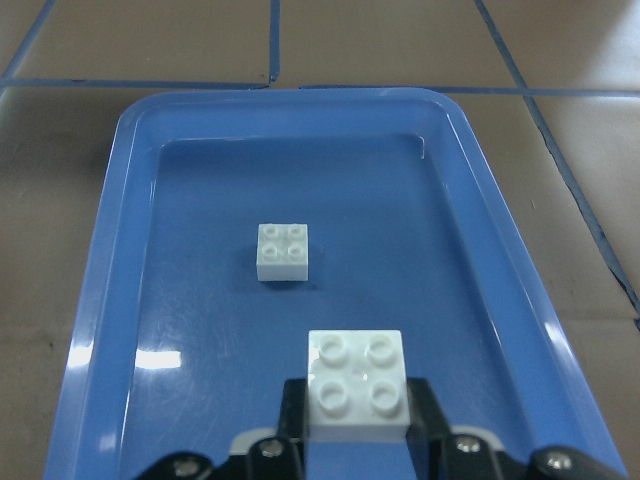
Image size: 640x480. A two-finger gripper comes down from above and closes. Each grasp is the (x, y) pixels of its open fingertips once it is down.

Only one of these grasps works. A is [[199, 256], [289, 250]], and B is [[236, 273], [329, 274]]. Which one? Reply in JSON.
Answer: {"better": "B", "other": "finger_hits_object"}

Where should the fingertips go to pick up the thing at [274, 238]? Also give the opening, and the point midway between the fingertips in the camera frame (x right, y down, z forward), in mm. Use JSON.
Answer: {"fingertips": [[243, 258], [324, 259]], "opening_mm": 53, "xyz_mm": [-25, 12, 305]}

